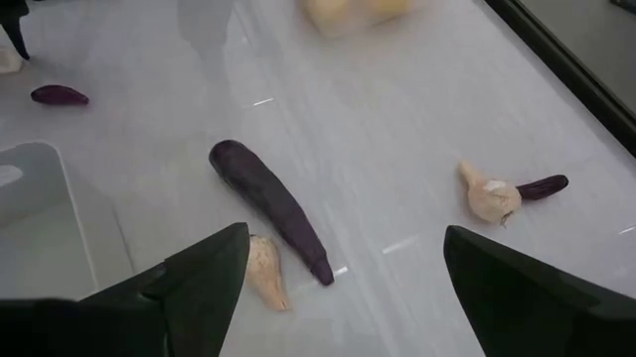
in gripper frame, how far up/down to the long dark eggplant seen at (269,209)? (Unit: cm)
down by 6.7 cm
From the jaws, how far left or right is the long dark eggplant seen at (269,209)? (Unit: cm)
left by 5.4 cm
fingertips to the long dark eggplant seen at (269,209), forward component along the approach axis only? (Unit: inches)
~6.3 in
